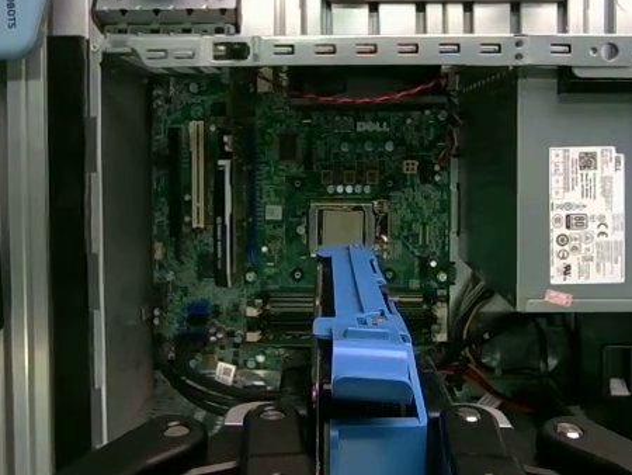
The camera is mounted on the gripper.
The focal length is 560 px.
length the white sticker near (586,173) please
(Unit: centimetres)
Roughly 7.7 centimetres
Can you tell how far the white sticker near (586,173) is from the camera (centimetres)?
Roughly 31.0 centimetres
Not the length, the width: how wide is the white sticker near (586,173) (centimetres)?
Roughly 4.2 centimetres
